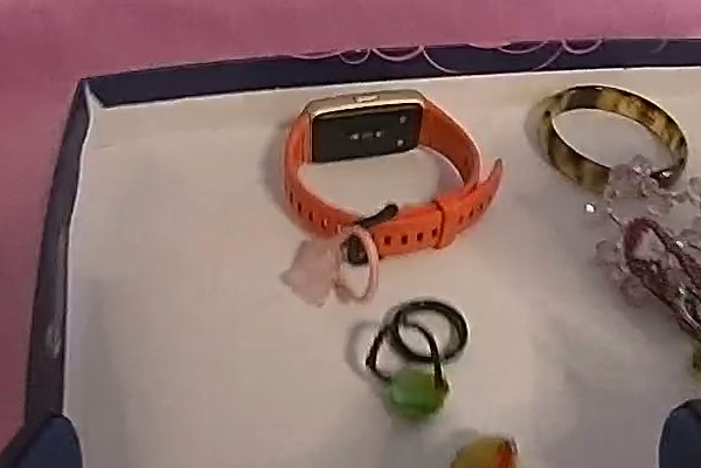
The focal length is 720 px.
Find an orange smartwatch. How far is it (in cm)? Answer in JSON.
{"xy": [351, 126], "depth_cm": 24.8}
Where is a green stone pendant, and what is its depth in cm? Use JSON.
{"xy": [416, 391], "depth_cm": 18.4}
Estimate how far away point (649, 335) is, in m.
0.208
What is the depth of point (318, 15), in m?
0.324
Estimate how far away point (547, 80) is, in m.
0.285
